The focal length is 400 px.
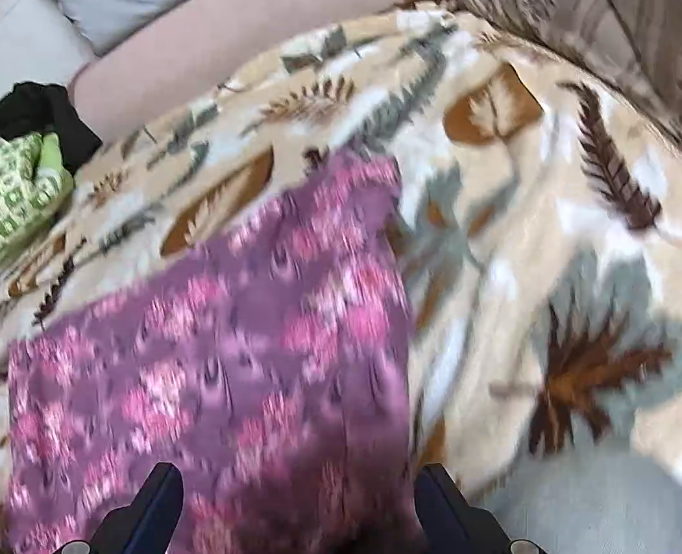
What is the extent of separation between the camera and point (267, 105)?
0.54 metres

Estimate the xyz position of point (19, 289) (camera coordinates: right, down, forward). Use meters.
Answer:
(-0.535, -0.011, 0.522)

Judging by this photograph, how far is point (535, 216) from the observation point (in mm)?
248

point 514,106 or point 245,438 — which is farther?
point 514,106

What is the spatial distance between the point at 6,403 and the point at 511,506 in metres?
0.54

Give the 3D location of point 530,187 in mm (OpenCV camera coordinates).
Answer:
(141, -73, 274)

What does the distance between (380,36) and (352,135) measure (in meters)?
0.31

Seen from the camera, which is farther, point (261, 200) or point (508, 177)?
point (261, 200)

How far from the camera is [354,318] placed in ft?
0.69

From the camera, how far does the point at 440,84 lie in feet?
1.34

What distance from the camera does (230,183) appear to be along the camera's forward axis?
449 mm

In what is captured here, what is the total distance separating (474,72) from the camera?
413 mm

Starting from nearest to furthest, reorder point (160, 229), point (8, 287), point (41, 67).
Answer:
point (160, 229)
point (8, 287)
point (41, 67)

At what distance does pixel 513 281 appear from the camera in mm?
226

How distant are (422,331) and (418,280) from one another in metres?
0.04

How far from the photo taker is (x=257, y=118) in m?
0.52

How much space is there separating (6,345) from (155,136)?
0.44 m

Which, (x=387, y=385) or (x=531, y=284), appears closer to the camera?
(x=387, y=385)

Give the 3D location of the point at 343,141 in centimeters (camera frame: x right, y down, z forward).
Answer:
(0.5, -13.9, 39.4)

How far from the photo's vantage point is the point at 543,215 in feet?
0.81

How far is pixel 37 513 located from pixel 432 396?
1.090 feet

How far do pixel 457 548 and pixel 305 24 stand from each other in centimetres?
72.1

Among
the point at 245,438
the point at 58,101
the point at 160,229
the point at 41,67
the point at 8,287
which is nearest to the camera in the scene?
the point at 245,438
